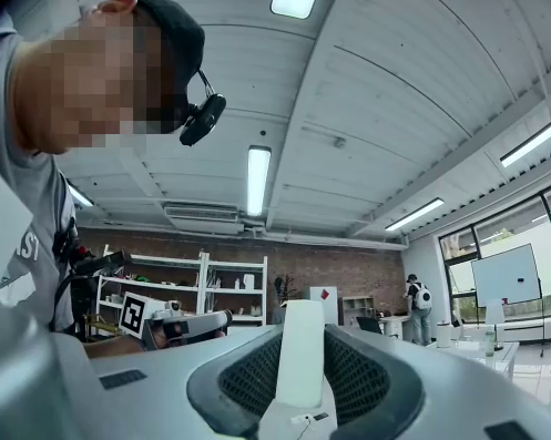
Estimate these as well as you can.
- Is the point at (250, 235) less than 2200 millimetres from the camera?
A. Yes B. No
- B
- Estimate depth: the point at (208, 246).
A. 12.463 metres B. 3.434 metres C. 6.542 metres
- B
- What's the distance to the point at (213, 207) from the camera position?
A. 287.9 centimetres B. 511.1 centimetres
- A
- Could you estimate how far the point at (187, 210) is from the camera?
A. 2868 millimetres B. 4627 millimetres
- A
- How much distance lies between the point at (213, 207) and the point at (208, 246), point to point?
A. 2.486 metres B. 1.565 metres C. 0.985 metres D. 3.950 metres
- C
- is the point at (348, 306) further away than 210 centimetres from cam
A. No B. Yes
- B
